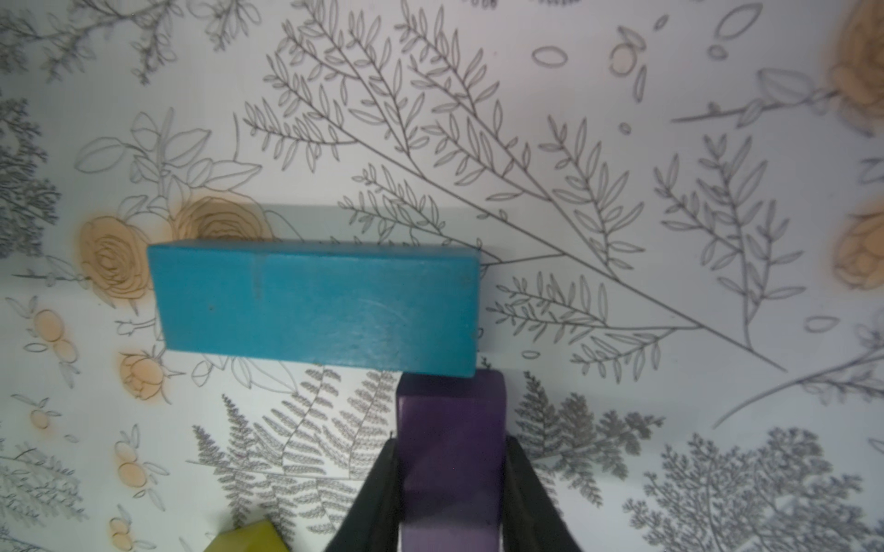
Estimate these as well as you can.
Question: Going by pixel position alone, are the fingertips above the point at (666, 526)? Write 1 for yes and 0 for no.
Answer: 1

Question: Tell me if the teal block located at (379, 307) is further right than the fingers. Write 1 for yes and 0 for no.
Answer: 0

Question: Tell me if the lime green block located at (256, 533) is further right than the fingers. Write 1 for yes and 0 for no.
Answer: 0

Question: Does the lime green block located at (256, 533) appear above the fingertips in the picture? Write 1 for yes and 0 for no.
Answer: 0

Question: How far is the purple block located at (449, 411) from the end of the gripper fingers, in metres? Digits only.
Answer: 0.025

